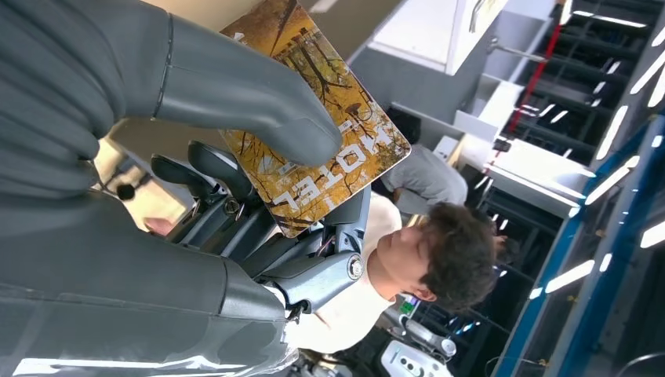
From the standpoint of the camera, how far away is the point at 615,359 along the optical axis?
3.27 m

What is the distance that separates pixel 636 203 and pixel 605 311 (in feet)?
4.59

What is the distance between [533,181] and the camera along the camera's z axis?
18.910 ft

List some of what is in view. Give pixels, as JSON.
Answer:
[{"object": "card", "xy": [361, 141]}]

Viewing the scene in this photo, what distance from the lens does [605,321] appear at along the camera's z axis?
12.039 feet

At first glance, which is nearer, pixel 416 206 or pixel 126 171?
pixel 126 171

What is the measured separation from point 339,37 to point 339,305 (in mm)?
681

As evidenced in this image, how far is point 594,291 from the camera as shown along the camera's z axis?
148.58 inches

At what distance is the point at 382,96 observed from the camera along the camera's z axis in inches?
122.74

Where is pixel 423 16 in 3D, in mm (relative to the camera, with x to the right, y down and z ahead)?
(156, -299, 572)

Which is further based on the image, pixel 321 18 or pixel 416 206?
pixel 416 206

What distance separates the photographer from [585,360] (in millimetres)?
3576

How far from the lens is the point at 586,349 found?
11.815 ft

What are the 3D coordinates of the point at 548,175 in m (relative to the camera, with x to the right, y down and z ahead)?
(3.682, -0.291, 5.696)

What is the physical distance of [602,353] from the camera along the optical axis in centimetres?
347.3

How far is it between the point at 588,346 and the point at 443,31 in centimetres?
442.6

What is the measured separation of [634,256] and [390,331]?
3.55m

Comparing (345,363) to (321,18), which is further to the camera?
(345,363)
